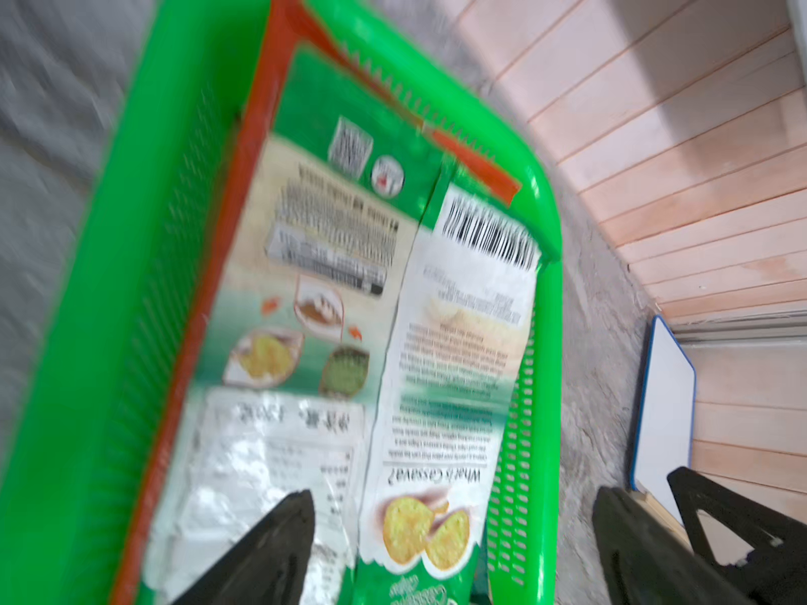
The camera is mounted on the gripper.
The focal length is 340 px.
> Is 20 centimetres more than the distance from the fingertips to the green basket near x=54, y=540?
Yep.
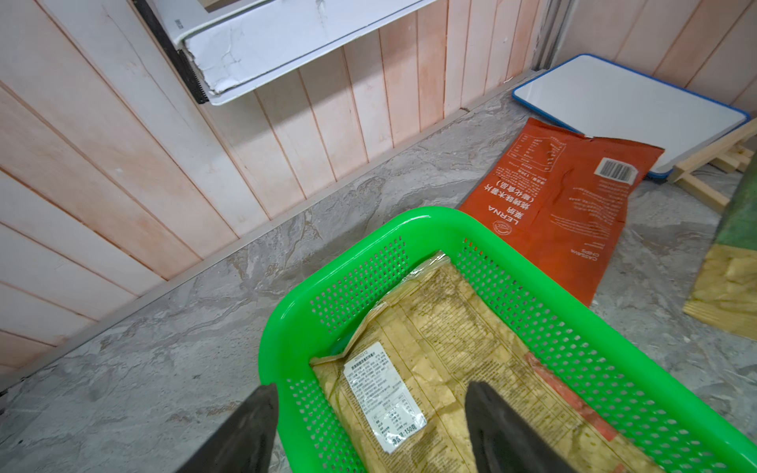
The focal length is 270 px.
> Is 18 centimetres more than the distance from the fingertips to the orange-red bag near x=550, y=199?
Nope.
